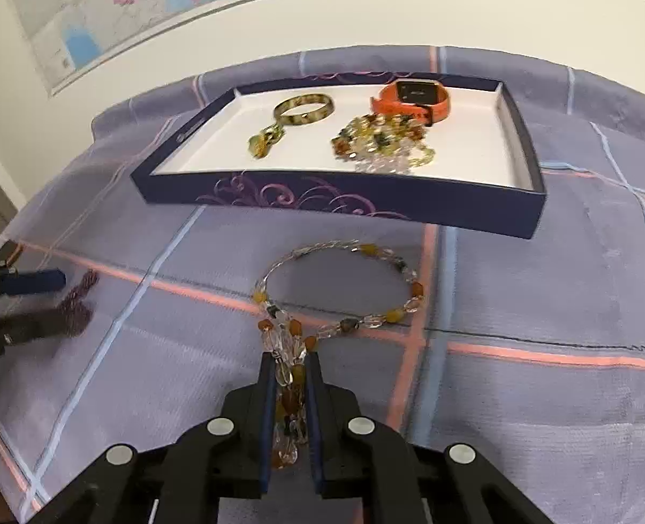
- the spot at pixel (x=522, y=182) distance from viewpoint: 17.8 cm
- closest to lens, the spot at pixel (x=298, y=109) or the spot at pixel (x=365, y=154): The spot at pixel (x=365, y=154)
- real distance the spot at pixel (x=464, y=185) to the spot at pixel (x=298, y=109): 22.8 cm
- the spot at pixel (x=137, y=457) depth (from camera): 5.5 cm
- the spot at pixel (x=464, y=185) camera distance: 15.1 cm
